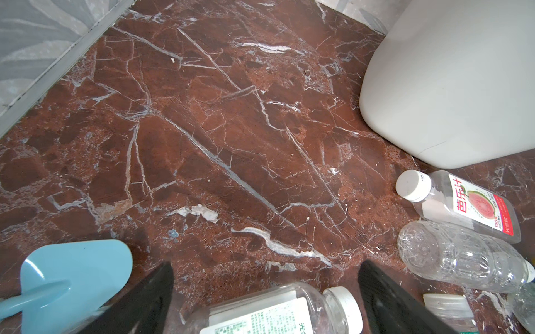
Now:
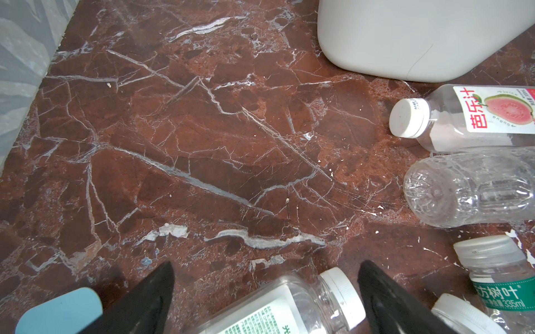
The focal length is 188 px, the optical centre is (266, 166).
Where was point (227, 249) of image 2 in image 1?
[249, 244]
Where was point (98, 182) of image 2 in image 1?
[142, 144]
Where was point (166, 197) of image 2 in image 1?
[205, 180]
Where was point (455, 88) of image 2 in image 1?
[449, 175]
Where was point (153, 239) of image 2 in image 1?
[184, 214]
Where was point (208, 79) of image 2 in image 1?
[263, 92]
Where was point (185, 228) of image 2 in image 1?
[216, 214]
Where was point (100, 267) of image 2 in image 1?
[126, 225]
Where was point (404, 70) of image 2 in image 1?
[419, 148]
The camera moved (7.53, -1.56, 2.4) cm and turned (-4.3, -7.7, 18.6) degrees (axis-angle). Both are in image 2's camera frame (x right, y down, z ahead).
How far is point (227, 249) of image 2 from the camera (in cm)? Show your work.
Same point in image 1: (249, 244)
Lens distortion: small
With the camera's turn undone = (249, 244) rotated by (4.3, 7.7, -18.6) degrees = (297, 226)
Shift in x = 297 - 227 = 70 px
Pixels from centre = 297 - 266 = 31 px
Depth = (focal length * move right - pixels from centre * move ahead) / shift = (188 * 7.53 - 31 * 2.4) / 70 = (1415.64 - 74.4) / 70 = 1341.24 / 70 = 19.2 cm
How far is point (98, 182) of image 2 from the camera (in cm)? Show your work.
Same point in image 1: (142, 144)
Lens distortion: small
With the camera's turn undone = (142, 144) rotated by (4.3, 7.7, -18.6) degrees = (172, 166)
Shift in x = 172 - 98 = 74 px
Pixels from centre = 172 - 266 = -94 px
Depth = (focal length * move right - pixels from centre * move ahead) / shift = (188 * 7.53 - (-94) * 2.4) / 74 = (1415.64 - (-225.6)) / 74 = 1641.24 / 74 = 22.2 cm
